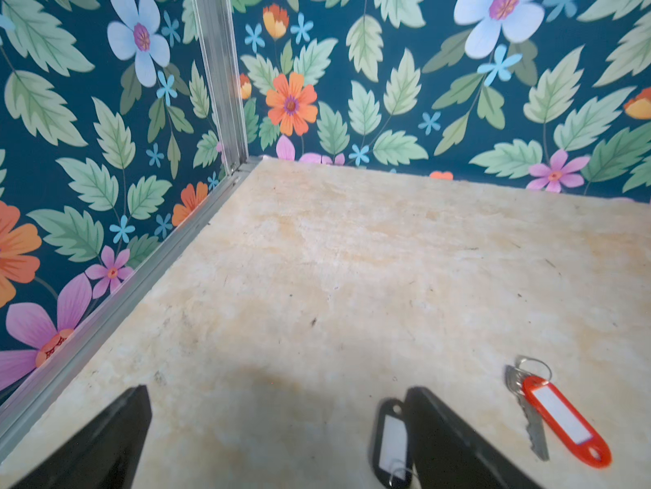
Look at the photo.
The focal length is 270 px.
To point the jaws dead-on at the red-tagged key seen at 577,433, how much should they move horizontally and vertically in the gripper's frame in inches? Positive means left and down.
[-7.1, +3.4]
How much do the fingers need to go left or right to get in line with the small silver metal key seen at 514,375 in inches? Use signs: + is left.
-6.5
Tool tip moves 1in along its heading. Still short of the red-tagged key seen at 577,433 afterwards?
yes
Robot, how far forward along the gripper's pointing direction is the small silver metal key seen at 514,375 from your fingertips in inches?
2.8
